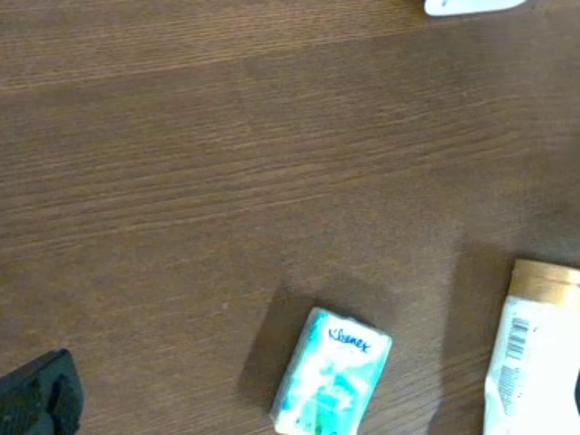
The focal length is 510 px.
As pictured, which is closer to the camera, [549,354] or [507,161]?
[549,354]

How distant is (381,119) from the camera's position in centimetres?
35.8

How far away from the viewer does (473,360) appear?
0.348m

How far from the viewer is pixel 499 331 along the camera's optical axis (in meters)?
0.344

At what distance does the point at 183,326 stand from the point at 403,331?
0.479 ft

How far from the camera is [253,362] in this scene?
0.334 metres

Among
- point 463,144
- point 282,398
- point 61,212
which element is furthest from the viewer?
point 463,144

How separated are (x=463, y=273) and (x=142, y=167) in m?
0.232

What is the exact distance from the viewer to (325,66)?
0.358 meters

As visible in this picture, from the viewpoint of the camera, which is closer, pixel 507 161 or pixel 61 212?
pixel 61 212

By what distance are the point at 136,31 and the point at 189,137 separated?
0.081 meters

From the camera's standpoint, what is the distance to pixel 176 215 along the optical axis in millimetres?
338

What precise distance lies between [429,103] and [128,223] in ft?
0.739

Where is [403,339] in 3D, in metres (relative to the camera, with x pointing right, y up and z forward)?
(0.078, -0.083, 0.345)

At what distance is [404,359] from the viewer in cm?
34.4

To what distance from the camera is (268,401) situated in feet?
1.091

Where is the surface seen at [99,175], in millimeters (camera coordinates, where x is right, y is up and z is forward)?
(-122, 27, 336)

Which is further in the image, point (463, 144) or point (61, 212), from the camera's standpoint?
point (463, 144)

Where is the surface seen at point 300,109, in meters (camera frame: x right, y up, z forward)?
(0.008, 0.075, 0.353)

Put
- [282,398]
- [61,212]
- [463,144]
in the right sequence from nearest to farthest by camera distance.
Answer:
1. [282,398]
2. [61,212]
3. [463,144]

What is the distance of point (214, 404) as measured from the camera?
0.329 metres

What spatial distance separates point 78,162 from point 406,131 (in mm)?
222

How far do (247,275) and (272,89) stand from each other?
12.9cm
